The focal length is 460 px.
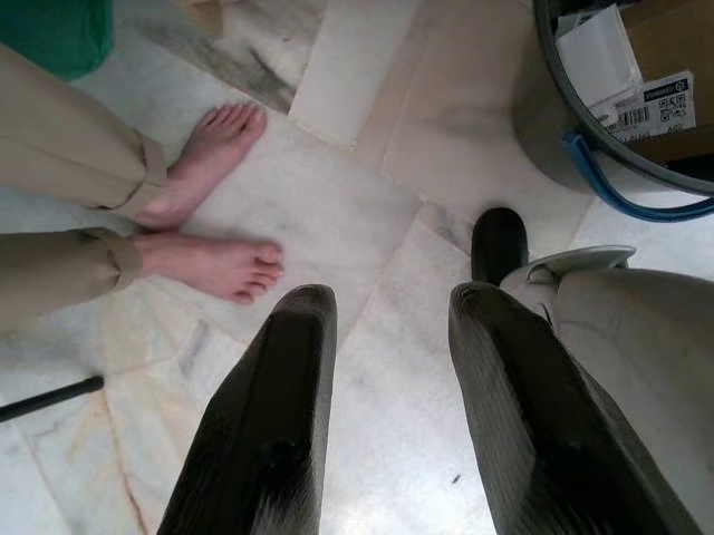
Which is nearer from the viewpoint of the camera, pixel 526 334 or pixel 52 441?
pixel 526 334

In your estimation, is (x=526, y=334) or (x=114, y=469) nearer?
(x=526, y=334)

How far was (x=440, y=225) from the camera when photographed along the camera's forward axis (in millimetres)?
625

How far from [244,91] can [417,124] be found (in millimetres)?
260

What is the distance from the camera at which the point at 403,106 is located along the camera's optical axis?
61.8 cm

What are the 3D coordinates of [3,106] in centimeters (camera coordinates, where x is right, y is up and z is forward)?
(-26.0, 12.1, 32.8)

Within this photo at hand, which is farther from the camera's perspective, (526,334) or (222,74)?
(222,74)

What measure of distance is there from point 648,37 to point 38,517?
1.111 meters

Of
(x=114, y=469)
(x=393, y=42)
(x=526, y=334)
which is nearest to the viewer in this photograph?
(x=526, y=334)

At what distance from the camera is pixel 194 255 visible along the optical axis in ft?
2.067

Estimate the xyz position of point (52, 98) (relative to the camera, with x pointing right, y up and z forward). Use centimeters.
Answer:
(-25.3, 14.3, 37.0)

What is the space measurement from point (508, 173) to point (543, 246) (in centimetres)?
11.1

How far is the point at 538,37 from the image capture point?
0.320 meters

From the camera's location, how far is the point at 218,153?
632mm

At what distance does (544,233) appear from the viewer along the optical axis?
603 mm

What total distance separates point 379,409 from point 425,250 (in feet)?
0.794

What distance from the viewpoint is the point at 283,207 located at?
66.0cm

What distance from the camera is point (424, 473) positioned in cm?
65.1

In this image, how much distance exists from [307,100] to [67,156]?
338 millimetres

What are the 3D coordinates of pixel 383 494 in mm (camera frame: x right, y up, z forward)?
(38, -335, 664)

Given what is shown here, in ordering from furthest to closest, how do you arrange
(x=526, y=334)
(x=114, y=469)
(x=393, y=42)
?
(x=114, y=469)
(x=393, y=42)
(x=526, y=334)

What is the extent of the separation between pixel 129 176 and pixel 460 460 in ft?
1.866

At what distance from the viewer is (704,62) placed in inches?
15.00
